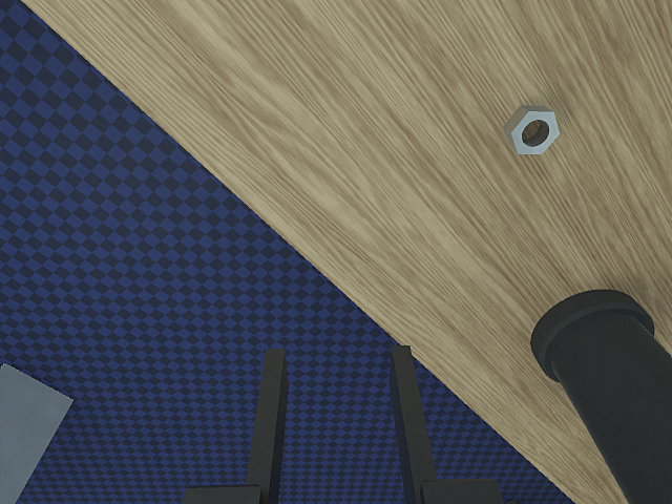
**Question:** Could you figure out which of the nut @ (541, 135) and point (118, 292) is farther away? Reply in plain English.
**Answer:** That's point (118, 292).

**Question:** how much deeper in the frame is point (298, 234) than point (480, 13)
In meters, please. Reply in plain English.
**Answer:** 0.069 meters, approximately.

**Question:** quick check: point (501, 3) or point (5, 257) closer to cam? Reply in plain English.
**Answer:** point (501, 3)

**Question:** what is distance of point (558, 22) to the camera
In meters, please. Reply in plain English.
**Answer:** Depth: 0.245 meters.

**Question:** Q: distance between point (298, 234) and the nut @ (541, 135)? In meters, please. Reply in plain English.
**Answer:** Just about 0.167 meters.

**Question:** distance from point (558, 22) to point (501, 3)? In meters, please. Reply in plain English.
**Answer:** ~0.035 meters

